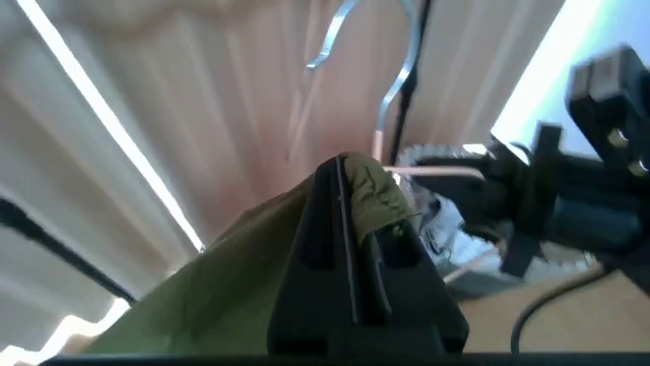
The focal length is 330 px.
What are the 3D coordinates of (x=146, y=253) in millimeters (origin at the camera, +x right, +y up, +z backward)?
(-572, -233, -1085)

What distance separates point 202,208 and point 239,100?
0.371 metres

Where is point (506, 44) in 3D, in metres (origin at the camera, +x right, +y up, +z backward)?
(0.637, 0.475, -1.130)

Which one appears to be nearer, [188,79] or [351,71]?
[188,79]

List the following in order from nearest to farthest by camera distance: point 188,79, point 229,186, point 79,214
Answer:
point 188,79
point 79,214
point 229,186

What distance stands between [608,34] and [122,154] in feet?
4.802

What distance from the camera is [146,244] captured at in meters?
1.070

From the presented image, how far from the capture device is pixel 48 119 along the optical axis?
632mm

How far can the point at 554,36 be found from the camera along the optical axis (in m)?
1.205

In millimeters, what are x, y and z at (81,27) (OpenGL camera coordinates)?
(-383, 248, -528)

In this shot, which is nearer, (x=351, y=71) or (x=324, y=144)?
(x=351, y=71)

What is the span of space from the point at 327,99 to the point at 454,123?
67.1 cm

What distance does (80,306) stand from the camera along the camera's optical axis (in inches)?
41.93

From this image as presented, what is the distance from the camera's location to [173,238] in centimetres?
103.3

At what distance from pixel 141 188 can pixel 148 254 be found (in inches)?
14.29

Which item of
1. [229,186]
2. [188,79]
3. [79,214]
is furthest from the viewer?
[229,186]

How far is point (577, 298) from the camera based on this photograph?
118.9 cm

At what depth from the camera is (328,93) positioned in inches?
36.32

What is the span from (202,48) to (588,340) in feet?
4.848

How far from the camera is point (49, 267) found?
0.900 meters

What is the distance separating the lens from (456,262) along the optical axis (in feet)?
3.009

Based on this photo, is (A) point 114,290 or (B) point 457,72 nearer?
(A) point 114,290

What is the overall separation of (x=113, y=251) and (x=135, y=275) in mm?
160
